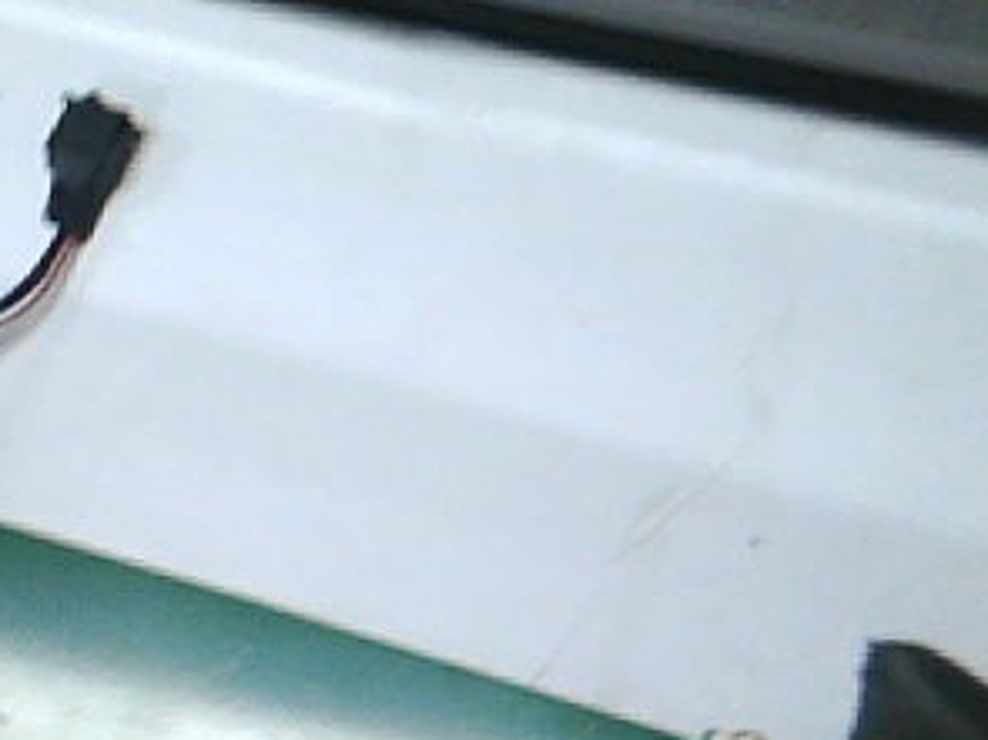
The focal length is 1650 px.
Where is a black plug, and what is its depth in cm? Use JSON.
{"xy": [92, 145], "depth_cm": 44.7}
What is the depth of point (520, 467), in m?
0.404
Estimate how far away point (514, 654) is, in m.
0.387
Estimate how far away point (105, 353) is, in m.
0.437
